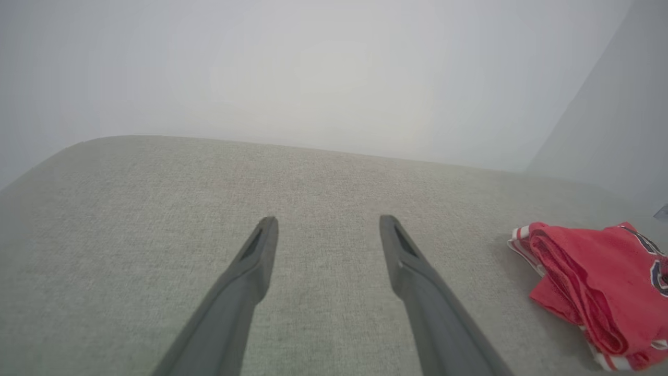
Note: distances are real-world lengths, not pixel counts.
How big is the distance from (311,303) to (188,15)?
0.51 m

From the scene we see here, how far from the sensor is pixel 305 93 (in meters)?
0.53

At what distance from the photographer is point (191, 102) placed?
51.1cm

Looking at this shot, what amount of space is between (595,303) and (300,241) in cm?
24.8

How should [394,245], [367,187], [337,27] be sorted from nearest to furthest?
1. [394,245]
2. [367,187]
3. [337,27]

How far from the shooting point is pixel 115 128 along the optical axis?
51.5cm

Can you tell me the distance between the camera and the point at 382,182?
1.129 ft

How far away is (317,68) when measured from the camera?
510 mm

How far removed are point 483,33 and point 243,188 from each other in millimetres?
563

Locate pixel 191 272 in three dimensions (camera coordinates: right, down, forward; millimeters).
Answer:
(-110, 73, 196)

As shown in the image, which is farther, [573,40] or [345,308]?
[573,40]

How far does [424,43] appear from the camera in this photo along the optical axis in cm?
50.7

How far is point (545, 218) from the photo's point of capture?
337 mm

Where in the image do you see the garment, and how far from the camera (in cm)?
[600, 282], 20.2 cm

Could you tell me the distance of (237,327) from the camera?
64 millimetres

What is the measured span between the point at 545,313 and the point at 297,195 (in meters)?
0.26

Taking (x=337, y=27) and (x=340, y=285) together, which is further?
(x=337, y=27)

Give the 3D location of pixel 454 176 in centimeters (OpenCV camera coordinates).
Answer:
(19.5, -0.4, 40.1)
